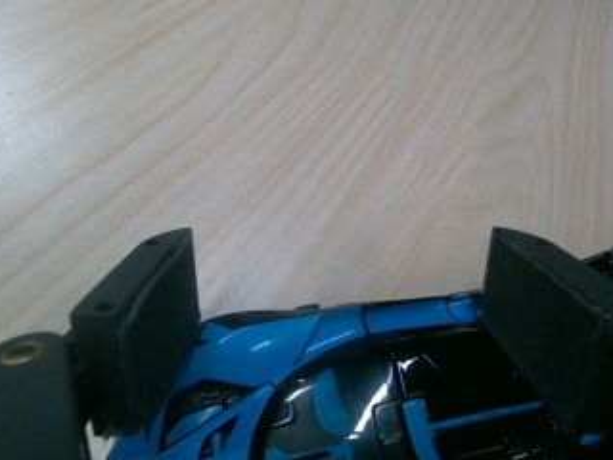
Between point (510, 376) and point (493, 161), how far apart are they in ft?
0.384

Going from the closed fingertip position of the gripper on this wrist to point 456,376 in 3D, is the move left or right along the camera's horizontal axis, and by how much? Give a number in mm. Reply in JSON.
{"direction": "right", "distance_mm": 22}

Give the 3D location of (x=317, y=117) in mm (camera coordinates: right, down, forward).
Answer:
(4, -47, 175)

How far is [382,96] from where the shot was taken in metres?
0.190

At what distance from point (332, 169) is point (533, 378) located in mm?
102

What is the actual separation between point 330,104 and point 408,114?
3.6cm

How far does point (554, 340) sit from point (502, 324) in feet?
0.047

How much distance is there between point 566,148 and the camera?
0.631ft

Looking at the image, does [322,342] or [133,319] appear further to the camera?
[322,342]

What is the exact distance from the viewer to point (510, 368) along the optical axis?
0.086 meters

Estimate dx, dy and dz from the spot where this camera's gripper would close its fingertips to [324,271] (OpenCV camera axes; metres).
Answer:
(-0.002, 0.006, 0.022)

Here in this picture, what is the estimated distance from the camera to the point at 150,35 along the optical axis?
18.6 cm

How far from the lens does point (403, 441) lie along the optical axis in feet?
0.257

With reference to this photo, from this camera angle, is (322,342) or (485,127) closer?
(322,342)

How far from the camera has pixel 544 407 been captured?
8.2cm

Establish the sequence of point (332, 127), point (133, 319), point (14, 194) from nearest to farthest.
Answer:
1. point (133, 319)
2. point (14, 194)
3. point (332, 127)

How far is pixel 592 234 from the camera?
16.5 centimetres

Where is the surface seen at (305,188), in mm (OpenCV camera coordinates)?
(0, -15, 153)

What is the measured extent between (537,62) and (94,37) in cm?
22.7

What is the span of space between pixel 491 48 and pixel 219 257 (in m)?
0.197

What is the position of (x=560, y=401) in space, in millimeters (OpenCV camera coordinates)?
(43, 29, 71)

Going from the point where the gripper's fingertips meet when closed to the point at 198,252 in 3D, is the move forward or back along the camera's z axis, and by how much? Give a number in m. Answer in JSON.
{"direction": "forward", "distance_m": 0.018}

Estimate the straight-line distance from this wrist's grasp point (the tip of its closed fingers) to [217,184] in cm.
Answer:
5.7

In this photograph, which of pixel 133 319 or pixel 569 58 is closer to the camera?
pixel 133 319

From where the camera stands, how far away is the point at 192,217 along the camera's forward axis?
13.8 centimetres

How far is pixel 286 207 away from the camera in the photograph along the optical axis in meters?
0.146

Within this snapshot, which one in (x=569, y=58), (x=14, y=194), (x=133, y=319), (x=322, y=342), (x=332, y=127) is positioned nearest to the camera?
(x=133, y=319)
